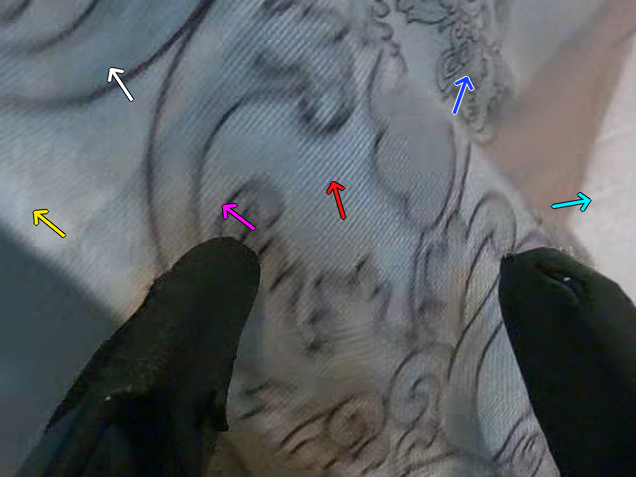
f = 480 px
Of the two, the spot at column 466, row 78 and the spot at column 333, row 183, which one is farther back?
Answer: The spot at column 466, row 78
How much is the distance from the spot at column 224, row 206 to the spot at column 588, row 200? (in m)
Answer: Approx. 0.412 metres
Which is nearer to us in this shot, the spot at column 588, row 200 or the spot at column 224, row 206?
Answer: The spot at column 224, row 206
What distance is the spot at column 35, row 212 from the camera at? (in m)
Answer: Approx. 0.107 metres
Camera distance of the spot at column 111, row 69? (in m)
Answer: Approx. 0.102 metres
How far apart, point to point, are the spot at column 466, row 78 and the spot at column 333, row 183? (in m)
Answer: Approx. 0.258 metres
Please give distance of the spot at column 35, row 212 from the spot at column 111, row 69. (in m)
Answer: Approx. 0.036 metres
